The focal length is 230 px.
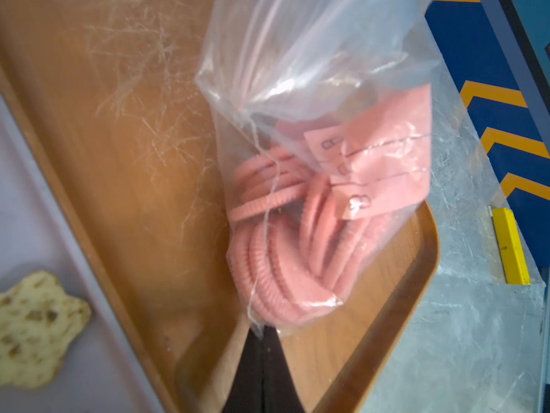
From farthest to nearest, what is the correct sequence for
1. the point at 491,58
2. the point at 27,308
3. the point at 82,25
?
1. the point at 491,58
2. the point at 82,25
3. the point at 27,308

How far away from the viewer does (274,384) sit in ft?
0.211

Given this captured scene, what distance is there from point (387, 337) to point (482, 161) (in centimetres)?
34.3

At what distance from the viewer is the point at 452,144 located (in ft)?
1.012

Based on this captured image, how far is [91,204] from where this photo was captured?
85mm

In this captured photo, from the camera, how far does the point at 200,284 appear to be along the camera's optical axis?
102 mm

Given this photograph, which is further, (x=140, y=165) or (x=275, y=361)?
(x=140, y=165)

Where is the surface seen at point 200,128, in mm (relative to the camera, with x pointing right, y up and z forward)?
(-39, 37, 116)

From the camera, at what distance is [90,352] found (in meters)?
0.077

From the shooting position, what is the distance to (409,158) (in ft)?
0.245

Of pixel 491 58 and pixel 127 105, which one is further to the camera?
pixel 491 58

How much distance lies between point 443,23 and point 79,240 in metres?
0.553

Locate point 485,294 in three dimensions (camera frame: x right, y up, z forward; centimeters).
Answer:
(23.3, -9.1, 27.0)

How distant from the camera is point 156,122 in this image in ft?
0.343

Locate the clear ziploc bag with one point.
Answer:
(298, 71)

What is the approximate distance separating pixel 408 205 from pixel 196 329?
0.094 meters

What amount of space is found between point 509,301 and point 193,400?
0.386m

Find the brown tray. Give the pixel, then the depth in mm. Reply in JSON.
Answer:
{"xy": [120, 143], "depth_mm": 95}

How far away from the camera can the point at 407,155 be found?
0.074 m
